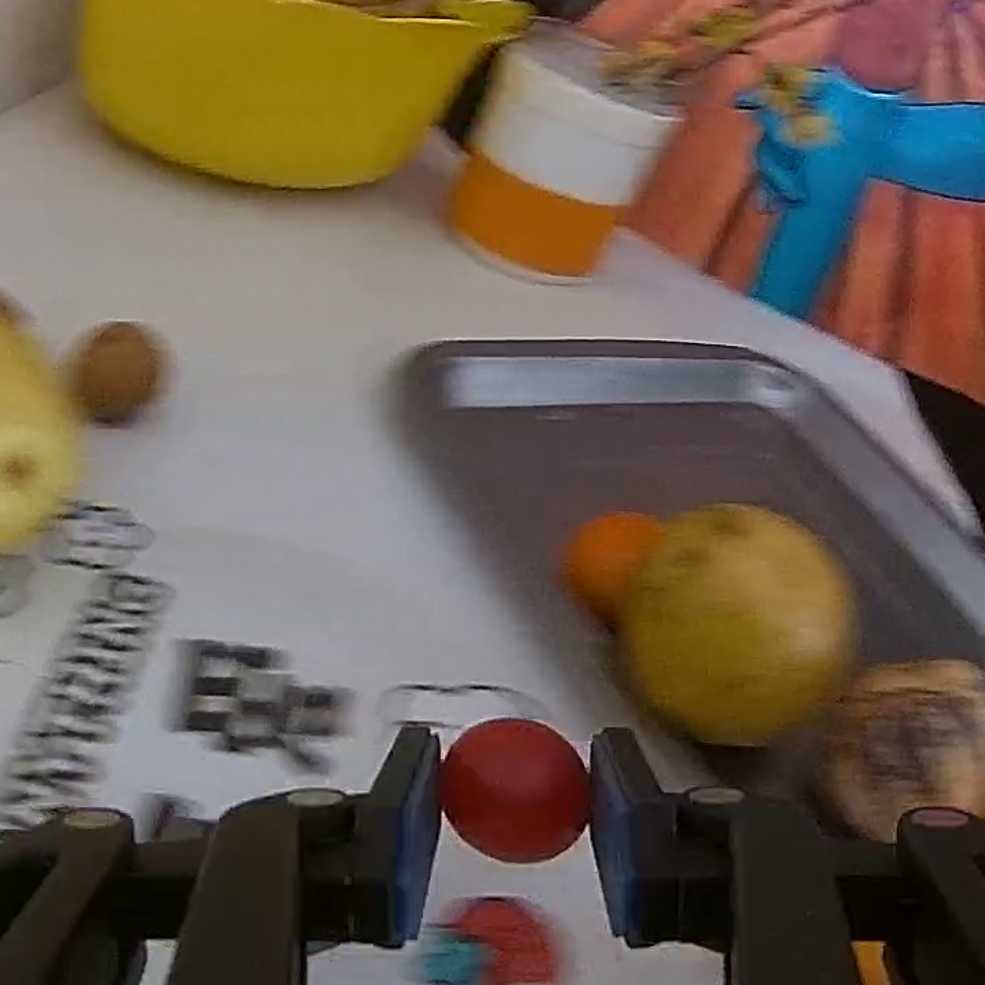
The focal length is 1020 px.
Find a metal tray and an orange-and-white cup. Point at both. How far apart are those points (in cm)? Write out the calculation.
Metal tray: pixel (686, 413), depth ~ 38.5 cm
Orange-and-white cup: pixel (562, 166), depth ~ 41.4 cm
Offset in the image plane ~ 11.8 cm
Depth offset = 41.4 - 38.5 = 2.9 cm
Distance = sqrt(offset in the image plane**2 + depth offset**2) = sqrt(11.8**2 + 2.9**2) = 12.2 cm
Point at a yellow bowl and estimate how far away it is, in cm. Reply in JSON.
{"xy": [266, 83], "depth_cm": 35.2}
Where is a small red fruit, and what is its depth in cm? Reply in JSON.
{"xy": [514, 788], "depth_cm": 13.0}
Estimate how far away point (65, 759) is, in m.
0.176
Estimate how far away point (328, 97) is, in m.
0.365
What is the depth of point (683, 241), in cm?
80.9
